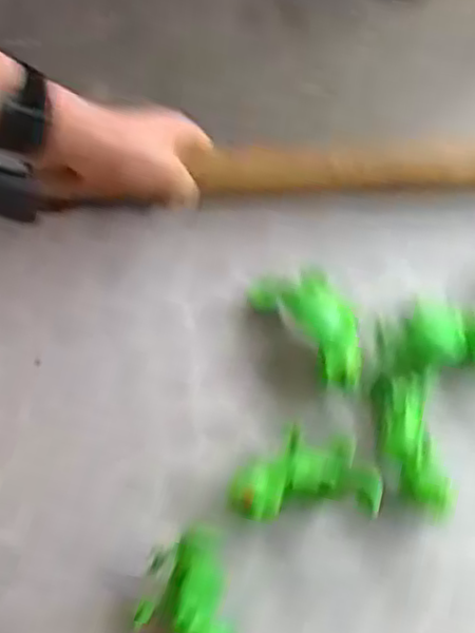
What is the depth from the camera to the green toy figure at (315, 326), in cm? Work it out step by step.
Edges: (256, 280), (358, 382)
Actual size parallel to the image plane ~ 10.4 cm
Apparent size = sqrt((358 - 256)**2 + (382 - 280)**2) = 144 px
Focal length ~ 730 px
Distance = focal length * actual size / apparent size = 730 * 10.4 / 144 = 52.7 cm
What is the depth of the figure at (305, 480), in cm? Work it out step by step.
Edges: (228, 489), (382, 482)
Actual size parallel to the image plane ~ 10.4 cm
Apparent size = sqrt((382 - 228)**2 + (489 - 482)**2) = 154 px
Distance = focal length * actual size / apparent size = 730 * 10.4 / 154 = 49.3 cm
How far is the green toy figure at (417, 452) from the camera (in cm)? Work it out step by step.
Edges: (396, 373), (432, 513)
Actual size parallel to the image plane ~ 9.7 cm
Apparent size = sqrt((432 - 396)**2 + (513 - 373)**2) = 145 px
Distance = focal length * actual size / apparent size = 730 * 9.7 / 145 = 48.8 cm
